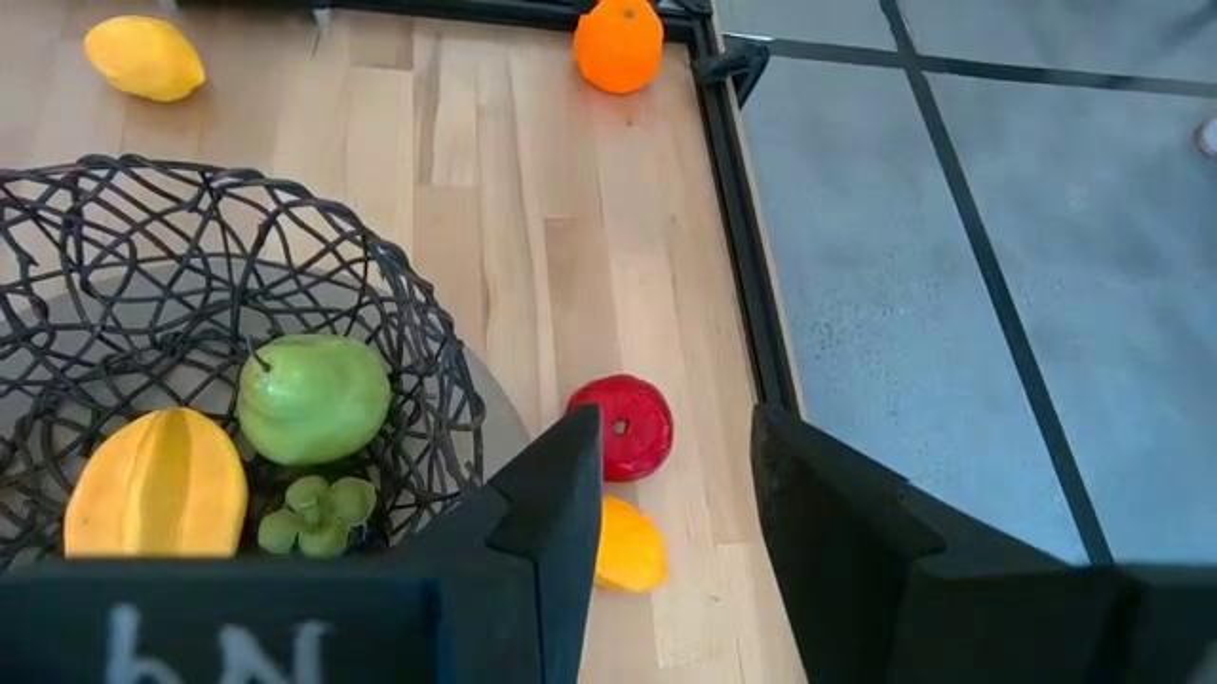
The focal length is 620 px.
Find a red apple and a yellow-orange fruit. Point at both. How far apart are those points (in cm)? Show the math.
Red apple: pixel (622, 424), depth ~ 36.9 cm
Yellow-orange fruit: pixel (628, 542), depth ~ 35.7 cm
Difference in the image plane ~ 6.7 cm
Depth difference = 36.9 - 35.7 = 1.2 cm
Straight-line distance = sqrt(difference in the image plane**2 + depth difference**2) = sqrt(6.7**2 + 1.2**2) = 6.8 cm
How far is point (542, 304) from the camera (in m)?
0.45
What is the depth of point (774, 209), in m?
1.51
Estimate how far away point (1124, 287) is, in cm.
172.5
